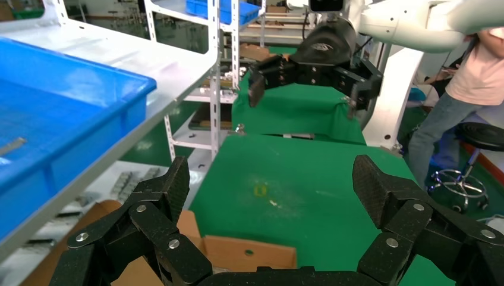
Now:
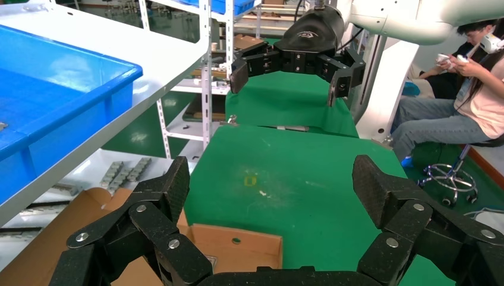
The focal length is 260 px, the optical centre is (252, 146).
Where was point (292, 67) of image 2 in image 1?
[307, 79]
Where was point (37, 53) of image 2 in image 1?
[53, 69]
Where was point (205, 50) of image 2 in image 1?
[214, 61]
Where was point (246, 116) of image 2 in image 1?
[253, 124]
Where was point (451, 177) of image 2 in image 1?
[460, 183]
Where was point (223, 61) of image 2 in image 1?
[228, 69]
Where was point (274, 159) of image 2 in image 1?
[284, 168]
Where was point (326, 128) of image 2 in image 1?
[333, 136]
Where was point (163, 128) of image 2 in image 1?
[169, 137]
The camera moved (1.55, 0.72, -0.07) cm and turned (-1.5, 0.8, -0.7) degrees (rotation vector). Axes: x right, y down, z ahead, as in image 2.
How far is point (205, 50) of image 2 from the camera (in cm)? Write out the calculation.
Match in image 1: (214, 61)
Lens distortion: small
Without the rotation = (214, 61) rotated by (1.5, -0.8, 0.7) degrees = (211, 53)
Shift in x = 211 - 205 = 6 px, too small to triangulate
Estimated depth ≈ 67.9 cm
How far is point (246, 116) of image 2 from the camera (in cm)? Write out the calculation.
Match in image 1: (253, 124)
Lens distortion: small
Without the rotation = (253, 124) rotated by (1.5, -0.8, 0.7) degrees = (250, 117)
Shift in x = 250 - 246 = 4 px, too small to triangulate
Estimated depth ≈ 139.6 cm
